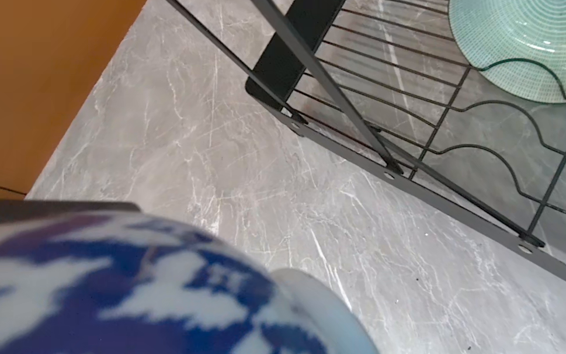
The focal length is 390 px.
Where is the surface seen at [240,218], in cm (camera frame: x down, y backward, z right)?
(3.8, -40.0, -3.8)

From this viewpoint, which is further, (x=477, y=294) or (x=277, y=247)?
(x=277, y=247)

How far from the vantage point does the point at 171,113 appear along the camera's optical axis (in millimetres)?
512

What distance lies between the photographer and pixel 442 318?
10.53 inches

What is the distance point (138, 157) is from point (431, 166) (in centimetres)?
36.3

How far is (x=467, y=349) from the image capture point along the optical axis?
253 millimetres

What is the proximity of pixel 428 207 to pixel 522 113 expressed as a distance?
0.099 m

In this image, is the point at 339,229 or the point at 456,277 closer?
the point at 456,277

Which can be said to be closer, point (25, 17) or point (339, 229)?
point (339, 229)

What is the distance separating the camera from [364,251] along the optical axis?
31.6cm

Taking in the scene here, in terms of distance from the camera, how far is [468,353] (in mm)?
252

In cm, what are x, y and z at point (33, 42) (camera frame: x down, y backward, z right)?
(-17.3, -60.7, -33.2)

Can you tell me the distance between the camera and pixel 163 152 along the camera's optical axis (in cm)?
49.6

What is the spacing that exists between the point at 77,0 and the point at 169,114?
0.805ft

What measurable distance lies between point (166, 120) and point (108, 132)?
0.103 m

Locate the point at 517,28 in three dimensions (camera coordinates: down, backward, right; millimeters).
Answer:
(-104, -264, 174)

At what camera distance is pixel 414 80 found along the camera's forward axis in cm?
33.6

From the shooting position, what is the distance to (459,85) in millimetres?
305

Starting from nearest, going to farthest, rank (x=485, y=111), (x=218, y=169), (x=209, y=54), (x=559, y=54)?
(x=559, y=54) < (x=485, y=111) < (x=218, y=169) < (x=209, y=54)

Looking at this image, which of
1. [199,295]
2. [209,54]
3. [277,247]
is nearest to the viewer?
[199,295]

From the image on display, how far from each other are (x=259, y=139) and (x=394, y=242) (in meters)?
0.180

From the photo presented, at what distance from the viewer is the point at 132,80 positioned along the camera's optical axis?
0.580 metres

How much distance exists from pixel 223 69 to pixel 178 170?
0.403 ft
